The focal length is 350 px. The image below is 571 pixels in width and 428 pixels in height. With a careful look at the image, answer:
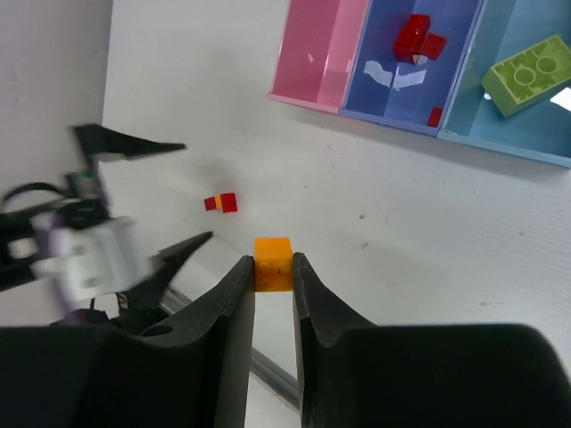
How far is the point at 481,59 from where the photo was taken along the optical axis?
0.232 m

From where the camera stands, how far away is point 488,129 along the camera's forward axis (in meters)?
0.265

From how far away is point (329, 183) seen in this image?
1.172 feet

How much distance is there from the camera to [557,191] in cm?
24.6

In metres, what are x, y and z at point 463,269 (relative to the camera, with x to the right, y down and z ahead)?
(0.145, 0.044, 0.288)

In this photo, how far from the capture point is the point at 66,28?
24.26 inches

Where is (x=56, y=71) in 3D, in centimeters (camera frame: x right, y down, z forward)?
(-41.4, -26.0, 62.5)

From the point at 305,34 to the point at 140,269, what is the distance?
23.9cm

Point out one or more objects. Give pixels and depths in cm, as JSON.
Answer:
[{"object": "blue bin", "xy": [401, 80], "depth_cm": 30.1}, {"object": "pink bin", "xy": [317, 53], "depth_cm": 33.1}, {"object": "single orange brick", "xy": [274, 262], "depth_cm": 14.2}, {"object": "cyan bin", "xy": [500, 125], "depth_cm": 26.0}, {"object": "yellow-green brick", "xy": [528, 73], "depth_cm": 23.0}]

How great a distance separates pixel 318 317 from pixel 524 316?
257 millimetres

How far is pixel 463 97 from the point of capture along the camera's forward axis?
0.230 m

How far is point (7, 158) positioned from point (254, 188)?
0.493m

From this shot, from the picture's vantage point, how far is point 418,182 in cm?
30.3

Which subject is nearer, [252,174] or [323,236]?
[323,236]

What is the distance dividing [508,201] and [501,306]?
3.22 inches

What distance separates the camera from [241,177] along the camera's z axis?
1.415ft

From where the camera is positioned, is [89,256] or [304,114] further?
[304,114]

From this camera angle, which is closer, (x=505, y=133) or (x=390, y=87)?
(x=505, y=133)
